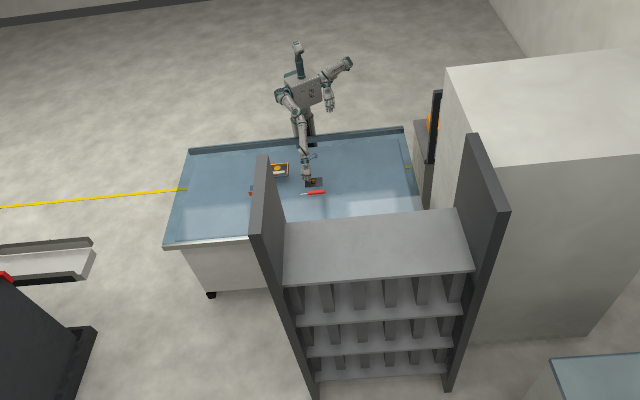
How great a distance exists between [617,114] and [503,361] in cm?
186.2

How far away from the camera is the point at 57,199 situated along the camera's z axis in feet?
15.346

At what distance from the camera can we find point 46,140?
5460 millimetres

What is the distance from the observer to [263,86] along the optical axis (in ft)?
18.798

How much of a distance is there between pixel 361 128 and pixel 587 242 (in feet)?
9.940

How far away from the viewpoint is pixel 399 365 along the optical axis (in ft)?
9.175

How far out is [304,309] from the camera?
7.383 feet

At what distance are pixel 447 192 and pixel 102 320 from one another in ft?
9.787

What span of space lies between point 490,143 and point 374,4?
5.908 metres

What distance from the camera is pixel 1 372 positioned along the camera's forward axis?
8.654 feet

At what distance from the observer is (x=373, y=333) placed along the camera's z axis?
2.545 m

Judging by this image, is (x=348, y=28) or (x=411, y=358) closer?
(x=411, y=358)

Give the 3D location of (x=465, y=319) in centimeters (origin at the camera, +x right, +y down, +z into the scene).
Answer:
(72.1, 59.2, 211.7)

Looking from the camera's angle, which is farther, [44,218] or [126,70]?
[126,70]

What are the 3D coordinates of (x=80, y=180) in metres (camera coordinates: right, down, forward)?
(-2.720, -0.221, 4.850)

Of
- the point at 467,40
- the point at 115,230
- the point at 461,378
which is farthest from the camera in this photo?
the point at 467,40

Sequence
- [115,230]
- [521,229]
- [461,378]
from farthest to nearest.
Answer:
[115,230], [461,378], [521,229]

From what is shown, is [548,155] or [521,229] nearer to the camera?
[548,155]

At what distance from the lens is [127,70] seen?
6458mm

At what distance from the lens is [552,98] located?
2051mm

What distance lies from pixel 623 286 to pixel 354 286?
1716 millimetres

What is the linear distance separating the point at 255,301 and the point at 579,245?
2382 mm

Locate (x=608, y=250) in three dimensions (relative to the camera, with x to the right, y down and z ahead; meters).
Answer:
(1.527, 0.267, 2.260)
